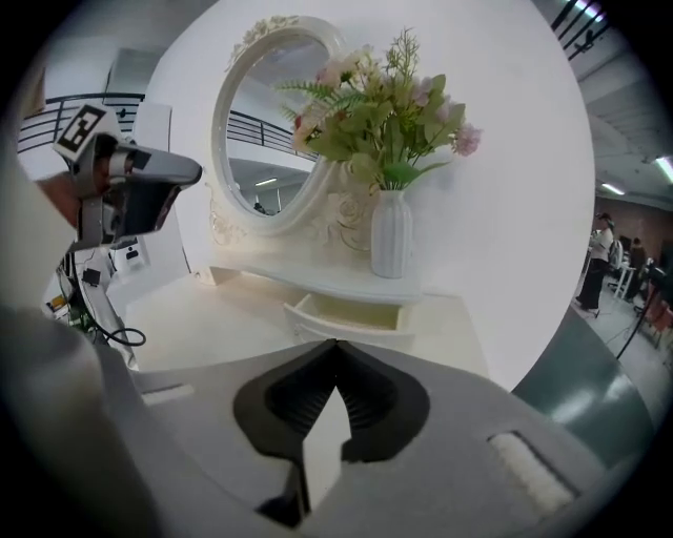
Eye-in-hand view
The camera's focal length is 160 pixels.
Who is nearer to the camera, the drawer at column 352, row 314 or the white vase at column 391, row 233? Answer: white vase
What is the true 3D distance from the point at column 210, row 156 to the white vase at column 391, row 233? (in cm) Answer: 63.0
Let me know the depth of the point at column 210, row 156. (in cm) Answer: 39.4
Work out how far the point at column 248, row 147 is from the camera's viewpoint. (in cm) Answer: 296.9
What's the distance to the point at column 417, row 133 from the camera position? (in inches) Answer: 6.2
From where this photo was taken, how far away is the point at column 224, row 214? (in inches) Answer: 18.5
